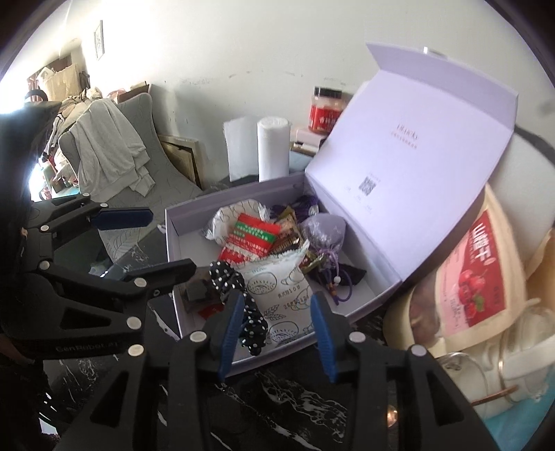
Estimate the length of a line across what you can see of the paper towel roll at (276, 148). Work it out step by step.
Actual size: about 5.2 cm
Opposite edges: (257, 149), (290, 148)
Size in pixels = sqrt((290 - 257)^2 + (149 - 148)^2) = 33 px
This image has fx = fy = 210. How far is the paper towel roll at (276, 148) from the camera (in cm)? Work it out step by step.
Depth = focal length * actual size / size in pixels = 210 * 5.2 / 33 = 33.1 cm
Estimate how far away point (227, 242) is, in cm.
25.9
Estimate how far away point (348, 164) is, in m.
0.268
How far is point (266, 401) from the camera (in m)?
0.172
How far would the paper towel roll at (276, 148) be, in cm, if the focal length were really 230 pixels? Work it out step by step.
Depth = focal length * actual size / size in pixels = 230 * 5.2 / 33 = 36.2 cm
